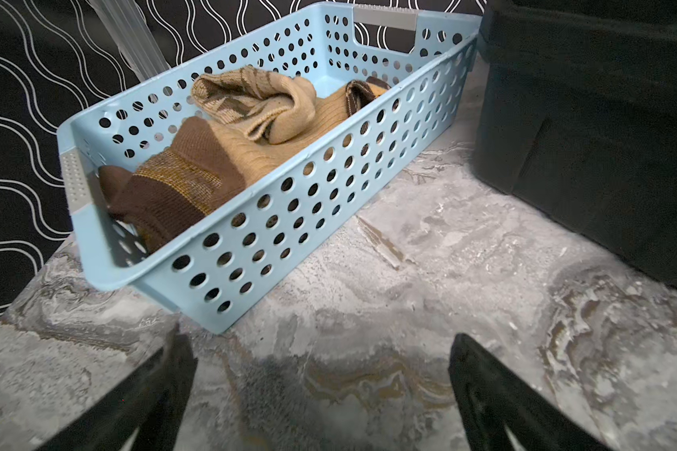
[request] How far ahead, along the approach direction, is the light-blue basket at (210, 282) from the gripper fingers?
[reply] 3.9 cm
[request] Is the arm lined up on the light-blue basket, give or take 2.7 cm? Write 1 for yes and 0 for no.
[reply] 0
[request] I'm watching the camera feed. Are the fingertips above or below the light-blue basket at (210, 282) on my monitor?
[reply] below
